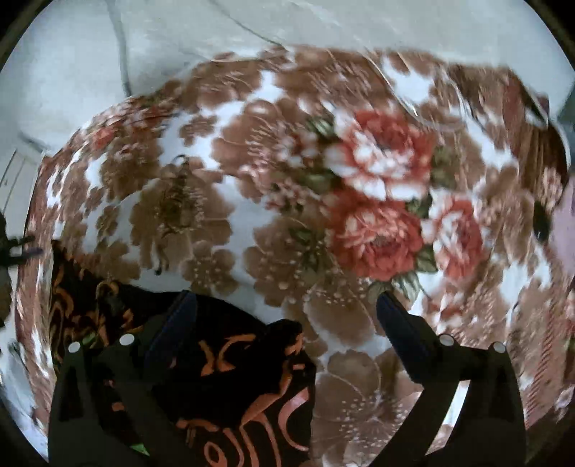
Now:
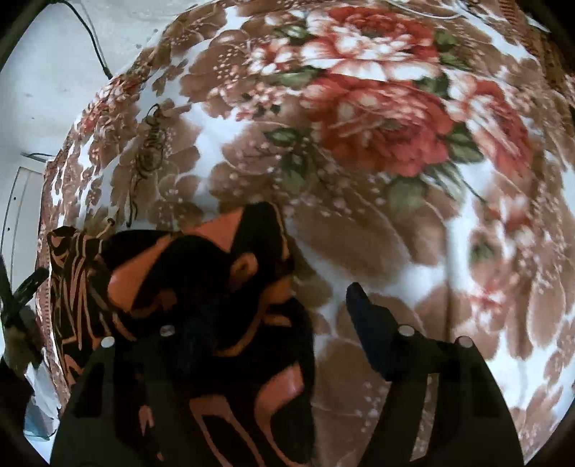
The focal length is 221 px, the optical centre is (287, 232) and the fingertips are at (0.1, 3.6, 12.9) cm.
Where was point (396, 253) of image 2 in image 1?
[368, 329]
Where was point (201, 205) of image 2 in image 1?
[237, 279]
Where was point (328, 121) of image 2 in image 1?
[337, 231]
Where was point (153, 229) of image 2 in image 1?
[189, 287]
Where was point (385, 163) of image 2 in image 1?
[370, 271]
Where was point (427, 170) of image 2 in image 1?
[396, 277]
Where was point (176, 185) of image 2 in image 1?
[214, 255]
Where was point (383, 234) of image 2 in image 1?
[362, 317]
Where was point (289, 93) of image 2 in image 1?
[311, 196]
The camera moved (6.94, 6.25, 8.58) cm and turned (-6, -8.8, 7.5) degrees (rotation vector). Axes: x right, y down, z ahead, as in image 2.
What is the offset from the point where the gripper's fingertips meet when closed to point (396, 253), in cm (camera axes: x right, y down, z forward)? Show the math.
Match in image 1: (368, 329)
Lens distortion: too large to triangulate
Depth ≈ 14.7 cm
Right of the camera ≈ 8.0 cm
Down from the camera ≈ 1.5 cm
Offset = (right, down, depth) - fingertips = (8.0, 1.5, 14.7) - (0.1, 3.6, 12.9) = (7.9, -2.1, 1.8) cm
Would the fingertips close on that exact spot? no
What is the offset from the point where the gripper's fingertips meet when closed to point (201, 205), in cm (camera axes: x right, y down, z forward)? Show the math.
Match in image 1: (237, 279)
Lens distortion: small
With the camera's turn undone = (237, 279) rotated by (6, 8.8, -7.5) degrees = (277, 258)
Parallax in x = 277 - 201 = 76 px
Pixels from centre = 277 - 287 = -10 px
Depth = (focal length · move right - pixels from centre · move ahead) / parallax = (221 · 6.94 - (-10) · 8.58) / 76 = (1533.74 - (-85.8)) / 76 = 1619.54 / 76 = 21.3 cm
Right of the camera ≈ -8.8 cm
Down from the camera ≈ -2.7 cm
Offset = (right, down, depth) - fingertips = (-8.8, -2.7, 21.3) - (0.1, 3.6, 12.9) = (-8.9, -6.3, 8.4) cm
Would the fingertips close on that exact spot? no
